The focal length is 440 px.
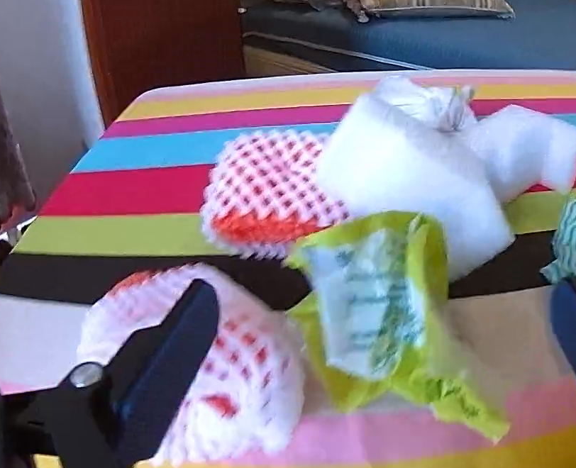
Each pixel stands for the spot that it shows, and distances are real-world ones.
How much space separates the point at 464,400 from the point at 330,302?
0.06m

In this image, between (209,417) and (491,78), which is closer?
(209,417)

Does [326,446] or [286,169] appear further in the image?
[286,169]

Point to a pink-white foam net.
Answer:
(245, 380)

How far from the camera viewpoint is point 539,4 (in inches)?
57.54

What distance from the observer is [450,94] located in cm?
27.9

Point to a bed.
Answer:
(457, 31)

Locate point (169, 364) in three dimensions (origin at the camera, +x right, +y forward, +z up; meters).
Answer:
(-0.027, 0.092, -0.029)

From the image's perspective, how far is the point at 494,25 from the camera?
115.2 centimetres

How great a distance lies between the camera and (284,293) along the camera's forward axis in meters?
0.23

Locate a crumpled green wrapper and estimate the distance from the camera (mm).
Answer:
(387, 322), 138 mm

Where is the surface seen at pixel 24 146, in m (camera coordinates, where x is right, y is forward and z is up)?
(-0.947, 1.320, 0.255)

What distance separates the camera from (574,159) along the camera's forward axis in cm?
24.1

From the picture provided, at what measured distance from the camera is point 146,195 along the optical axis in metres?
0.32

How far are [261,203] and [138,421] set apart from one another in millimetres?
164

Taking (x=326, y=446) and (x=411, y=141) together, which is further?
(x=411, y=141)

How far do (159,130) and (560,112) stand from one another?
1.297ft

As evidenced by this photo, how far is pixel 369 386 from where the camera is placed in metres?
0.15

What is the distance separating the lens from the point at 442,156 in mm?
194

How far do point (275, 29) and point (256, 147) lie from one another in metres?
1.54
